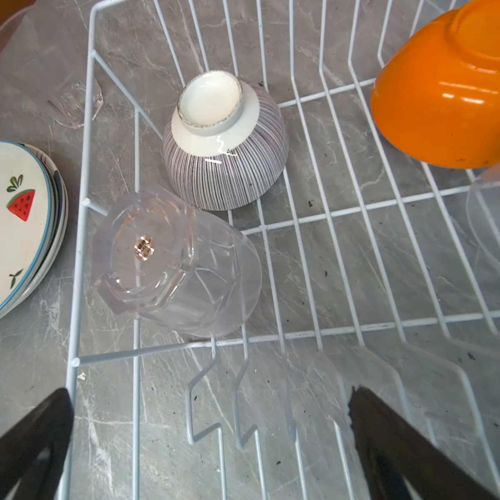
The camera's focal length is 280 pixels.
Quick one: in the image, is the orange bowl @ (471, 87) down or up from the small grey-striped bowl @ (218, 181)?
up
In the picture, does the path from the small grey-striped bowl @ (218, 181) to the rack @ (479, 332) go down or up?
down
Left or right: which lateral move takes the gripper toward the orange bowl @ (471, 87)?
right
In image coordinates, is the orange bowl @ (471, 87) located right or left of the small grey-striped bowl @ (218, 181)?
right
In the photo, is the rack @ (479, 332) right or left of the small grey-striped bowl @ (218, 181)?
right
